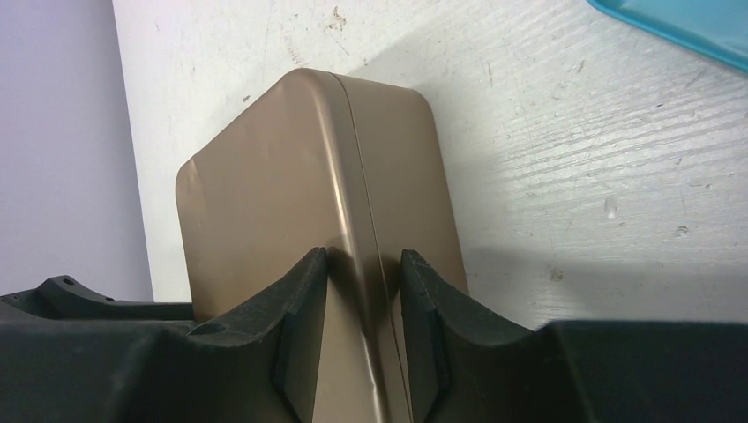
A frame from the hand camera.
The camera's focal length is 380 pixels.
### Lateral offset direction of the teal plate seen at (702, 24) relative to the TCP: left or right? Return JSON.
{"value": "right"}

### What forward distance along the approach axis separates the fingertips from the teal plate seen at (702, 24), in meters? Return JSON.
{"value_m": 0.029}

